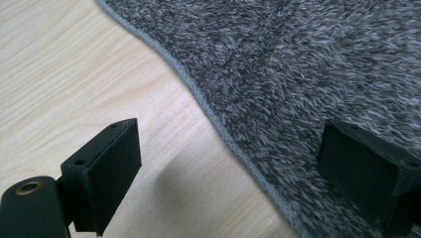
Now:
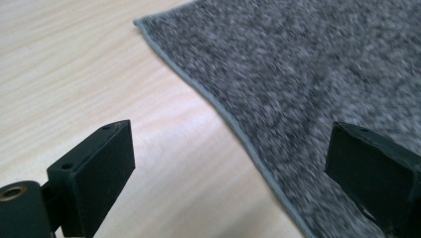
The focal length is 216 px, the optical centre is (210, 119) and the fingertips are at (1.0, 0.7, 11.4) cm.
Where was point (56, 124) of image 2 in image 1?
[18, 108]
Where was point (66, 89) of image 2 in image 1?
[29, 70]
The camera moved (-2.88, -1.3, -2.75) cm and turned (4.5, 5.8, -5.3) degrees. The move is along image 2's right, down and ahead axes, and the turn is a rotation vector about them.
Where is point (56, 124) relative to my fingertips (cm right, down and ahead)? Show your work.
In image 1: (18, 108)
Lens distortion: small
Corrected for the turn = (18, 108) rotated by (-4.5, -5.8, 5.3) degrees = (-23, 104)
Shift in x = -23 - 56 = -79 px
Pixels from centre = -23 - 210 = -233 px
Depth = (focal length · move right - pixels from centre · move ahead) / shift = (216 · (-2.88) - (-233) · (-2.75)) / (-79) = (-622.08 - 640.75) / (-79) = -1262.83 / (-79) = 16.0 cm
Right of the camera ≈ -11.6 cm
Down from the camera ≈ 0.4 cm
From the fingertips = (right, down, depth) - fingertips = (-11.6, 0.4, 16.0) - (1.0, 0.7, 11.4) = (-12.6, -0.3, 4.6) cm
Between the fingers? no
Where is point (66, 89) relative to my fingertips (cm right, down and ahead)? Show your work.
In image 1: (29, 70)
Lens distortion: small
Corrected for the turn = (29, 70) rotated by (-4.5, -5.8, 5.3) degrees = (-3, 65)
Shift in x = -3 - 66 = -69 px
Pixels from centre = -3 - 210 = -213 px
Depth = (focal length · move right - pixels from centre · move ahead) / shift = (216 · (-2.88) - (-213) · (-2.75)) / (-69) = (-622.08 - 585.75) / (-69) = -1207.83 / (-69) = 17.5 cm
Right of the camera = (x - centre x) · depth / focal length = (66 - 210) · 17.5 / 216 = -11.7 cm
Down from the camera = (y - centre y) · depth / focal length = (89 - 119) · 17.5 / 216 = -2.4 cm
From the fingertips = (right, down, depth) - fingertips = (-11.7, -2.4, 17.5) - (1.0, 0.7, 11.4) = (-12.7, -3.1, 6.1) cm
Between the fingers? no
